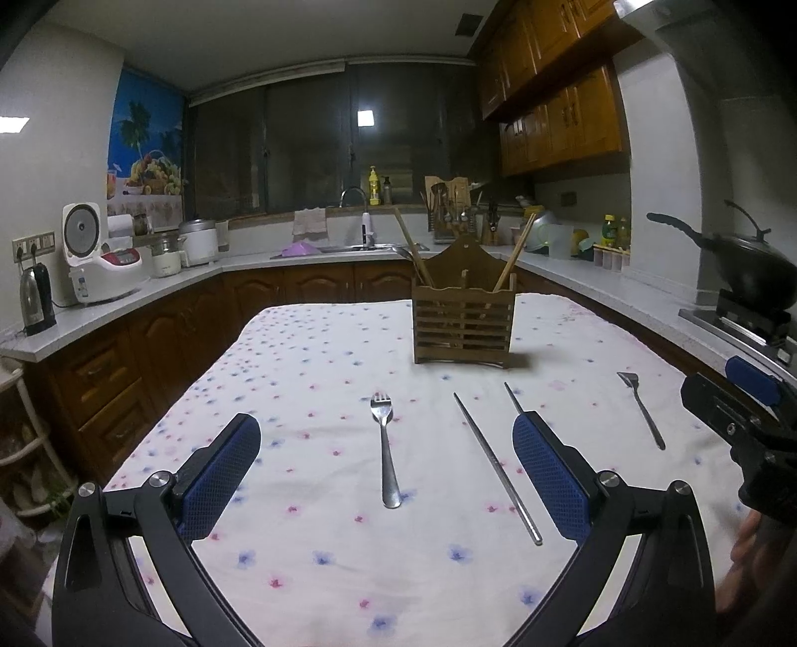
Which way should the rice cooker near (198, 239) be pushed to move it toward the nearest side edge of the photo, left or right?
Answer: left
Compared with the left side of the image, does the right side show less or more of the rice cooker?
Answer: less
